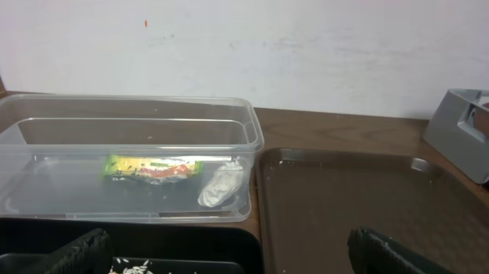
Calculate the gripper-frame translation, excluding approach, that aligns the gripper with the black tray at pixel (x=213, y=252).
Slide 1.5 cm left and 13.8 cm down.
